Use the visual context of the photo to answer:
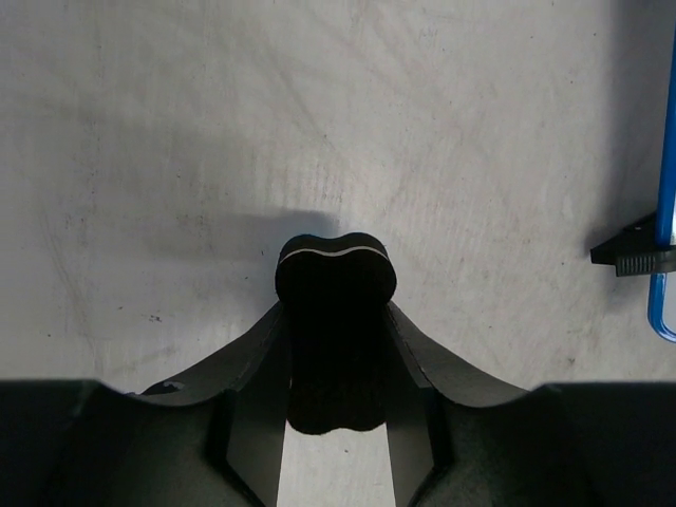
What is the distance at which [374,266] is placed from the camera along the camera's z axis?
0.441ft

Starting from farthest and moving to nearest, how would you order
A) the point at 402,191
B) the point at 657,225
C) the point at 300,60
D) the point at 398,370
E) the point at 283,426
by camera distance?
the point at 657,225 > the point at 402,191 > the point at 300,60 > the point at 283,426 > the point at 398,370

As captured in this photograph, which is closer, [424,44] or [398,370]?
[398,370]

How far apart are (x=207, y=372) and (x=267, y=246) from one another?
8.4cm

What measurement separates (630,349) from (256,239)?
0.870 ft

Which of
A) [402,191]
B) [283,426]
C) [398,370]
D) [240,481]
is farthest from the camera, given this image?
[402,191]

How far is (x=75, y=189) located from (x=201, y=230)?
0.041 m

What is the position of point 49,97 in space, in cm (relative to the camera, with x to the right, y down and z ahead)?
(-8.8, -4.9, 12.4)

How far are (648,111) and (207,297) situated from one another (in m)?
0.242

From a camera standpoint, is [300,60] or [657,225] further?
[657,225]

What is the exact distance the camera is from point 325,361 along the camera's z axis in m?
0.137

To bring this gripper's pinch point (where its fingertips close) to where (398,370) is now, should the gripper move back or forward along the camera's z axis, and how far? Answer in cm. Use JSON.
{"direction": "back", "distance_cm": 4.9}

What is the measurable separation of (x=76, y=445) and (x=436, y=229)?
173 millimetres

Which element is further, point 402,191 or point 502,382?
point 402,191

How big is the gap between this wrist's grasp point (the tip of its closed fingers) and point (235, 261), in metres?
0.043

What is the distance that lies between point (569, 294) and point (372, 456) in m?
0.144

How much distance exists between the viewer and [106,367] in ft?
0.499

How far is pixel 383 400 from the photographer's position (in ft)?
0.435

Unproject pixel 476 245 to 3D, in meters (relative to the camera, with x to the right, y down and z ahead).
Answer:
(0.066, -0.007, 0.202)

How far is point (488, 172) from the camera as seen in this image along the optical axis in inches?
7.56

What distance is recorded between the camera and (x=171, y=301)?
15.4 centimetres

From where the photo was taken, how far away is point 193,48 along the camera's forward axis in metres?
0.134

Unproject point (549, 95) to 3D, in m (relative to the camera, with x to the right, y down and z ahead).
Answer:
(0.098, -0.077, 0.193)

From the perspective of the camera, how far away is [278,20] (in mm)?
141

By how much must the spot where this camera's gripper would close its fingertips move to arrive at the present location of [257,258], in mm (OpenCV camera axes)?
(-31, -18, 13)

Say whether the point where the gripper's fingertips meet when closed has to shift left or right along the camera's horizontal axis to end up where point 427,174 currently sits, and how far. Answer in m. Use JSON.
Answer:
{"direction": "right", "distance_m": 0.039}

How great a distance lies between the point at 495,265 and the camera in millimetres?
210
